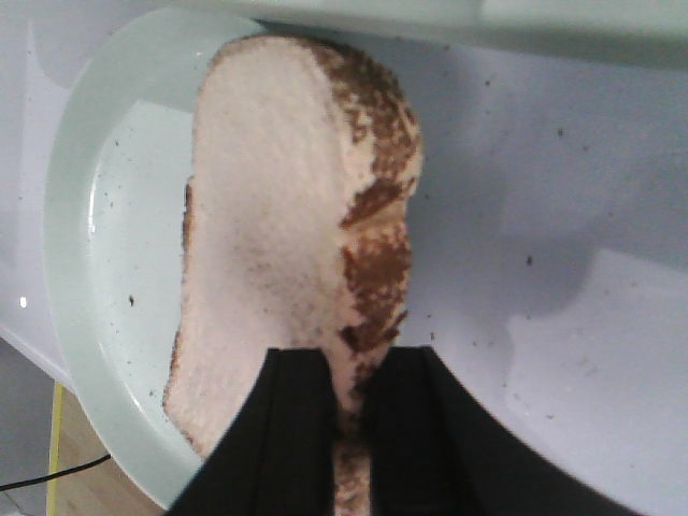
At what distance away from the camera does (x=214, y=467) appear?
8.4cm

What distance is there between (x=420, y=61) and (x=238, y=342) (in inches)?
3.88

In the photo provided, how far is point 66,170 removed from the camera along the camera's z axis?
241 mm

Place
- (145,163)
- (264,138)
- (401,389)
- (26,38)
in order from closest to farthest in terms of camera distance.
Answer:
(401,389) < (264,138) < (145,163) < (26,38)

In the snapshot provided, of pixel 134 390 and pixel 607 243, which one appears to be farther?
pixel 134 390

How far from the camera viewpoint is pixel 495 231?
0.488 ft

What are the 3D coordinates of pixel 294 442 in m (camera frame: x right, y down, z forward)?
(-0.008, 0.033, 0.088)

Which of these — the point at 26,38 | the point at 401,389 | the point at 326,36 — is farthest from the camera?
the point at 26,38

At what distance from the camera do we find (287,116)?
123mm

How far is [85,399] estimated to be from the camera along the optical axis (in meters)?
0.241

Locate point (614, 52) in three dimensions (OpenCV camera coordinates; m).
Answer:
(0.065, -0.046, 0.127)

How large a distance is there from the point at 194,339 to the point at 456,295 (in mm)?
89

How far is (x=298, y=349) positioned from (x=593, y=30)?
81 mm

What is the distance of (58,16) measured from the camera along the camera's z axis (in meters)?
0.261

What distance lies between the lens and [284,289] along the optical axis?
0.435 ft

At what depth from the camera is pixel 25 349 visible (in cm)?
32.1

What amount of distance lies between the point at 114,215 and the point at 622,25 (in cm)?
21.9

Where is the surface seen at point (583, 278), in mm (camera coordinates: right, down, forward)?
(63, 9, 138)

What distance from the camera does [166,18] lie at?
185 millimetres

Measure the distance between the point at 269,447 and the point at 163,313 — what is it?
0.514 feet

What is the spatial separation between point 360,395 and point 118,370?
0.179 m

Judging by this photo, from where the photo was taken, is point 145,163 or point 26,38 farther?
point 26,38
